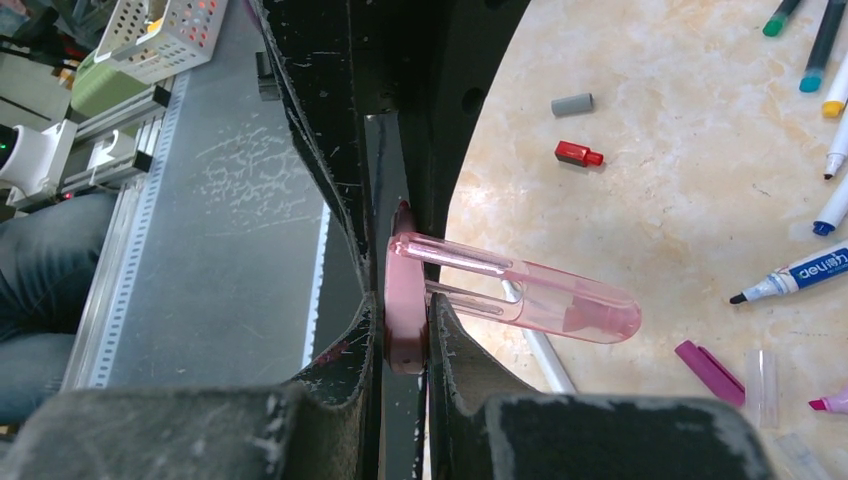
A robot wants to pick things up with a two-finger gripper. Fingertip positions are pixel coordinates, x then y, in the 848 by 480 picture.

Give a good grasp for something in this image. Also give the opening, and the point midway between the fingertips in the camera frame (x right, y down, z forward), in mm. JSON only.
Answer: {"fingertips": [[571, 177], [589, 138]], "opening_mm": 34, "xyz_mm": [118, -64, 326]}

